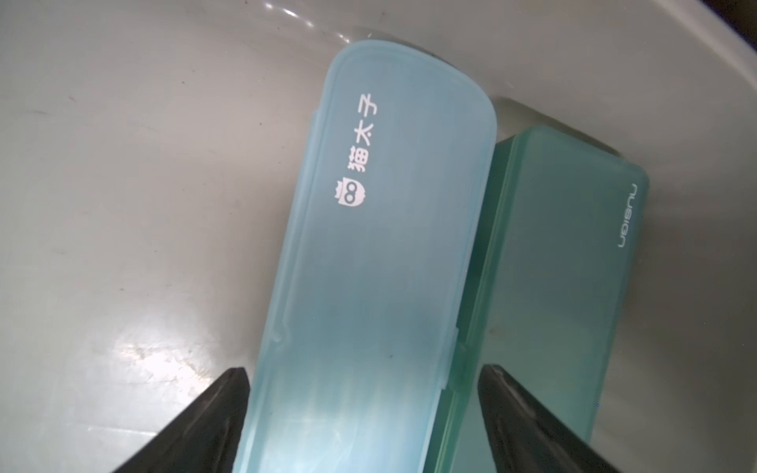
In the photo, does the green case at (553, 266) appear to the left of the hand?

no

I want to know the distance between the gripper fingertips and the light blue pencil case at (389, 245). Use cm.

4.8 centimetres

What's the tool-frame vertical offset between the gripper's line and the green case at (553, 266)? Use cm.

up by 2.9 centimetres

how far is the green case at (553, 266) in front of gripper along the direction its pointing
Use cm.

2.9 centimetres

